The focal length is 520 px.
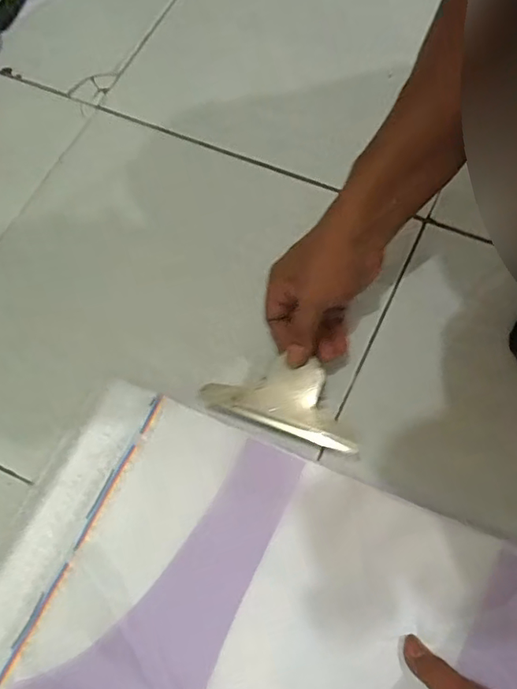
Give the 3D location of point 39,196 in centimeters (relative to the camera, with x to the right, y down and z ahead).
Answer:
(-22.9, -14.9, 58.0)

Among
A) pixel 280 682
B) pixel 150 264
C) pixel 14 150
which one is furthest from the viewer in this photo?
pixel 14 150

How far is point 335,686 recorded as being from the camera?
1.177ft

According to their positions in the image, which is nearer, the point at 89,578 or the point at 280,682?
the point at 280,682

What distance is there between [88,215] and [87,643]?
40.6 centimetres

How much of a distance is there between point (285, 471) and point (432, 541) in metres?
0.130

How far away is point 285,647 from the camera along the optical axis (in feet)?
1.226

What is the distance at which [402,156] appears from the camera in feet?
1.277

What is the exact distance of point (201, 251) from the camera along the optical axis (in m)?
0.549

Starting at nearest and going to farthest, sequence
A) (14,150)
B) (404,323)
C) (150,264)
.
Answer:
(404,323) < (150,264) < (14,150)

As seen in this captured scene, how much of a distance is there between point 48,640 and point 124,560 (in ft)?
0.263

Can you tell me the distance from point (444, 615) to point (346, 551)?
87mm

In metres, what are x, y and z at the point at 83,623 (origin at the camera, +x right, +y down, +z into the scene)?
(-0.136, 0.221, 0.388)

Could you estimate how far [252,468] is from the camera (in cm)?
43.0

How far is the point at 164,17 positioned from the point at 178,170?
228 millimetres

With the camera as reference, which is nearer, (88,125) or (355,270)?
(355,270)

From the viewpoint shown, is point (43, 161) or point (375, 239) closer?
point (375, 239)

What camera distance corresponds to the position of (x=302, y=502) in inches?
16.26

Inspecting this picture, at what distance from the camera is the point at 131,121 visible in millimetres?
620

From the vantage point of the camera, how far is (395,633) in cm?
37.0

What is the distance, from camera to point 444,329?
0.491 meters

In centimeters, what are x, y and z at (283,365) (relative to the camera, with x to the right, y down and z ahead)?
(2.3, 2.2, 44.3)

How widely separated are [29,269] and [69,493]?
241mm
